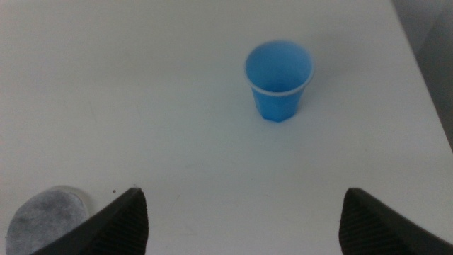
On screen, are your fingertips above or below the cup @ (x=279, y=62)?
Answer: below
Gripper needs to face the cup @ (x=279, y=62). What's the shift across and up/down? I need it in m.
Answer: right 0.051 meters, up 0.019 meters
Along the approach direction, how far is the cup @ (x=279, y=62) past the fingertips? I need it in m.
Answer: 0.252 meters
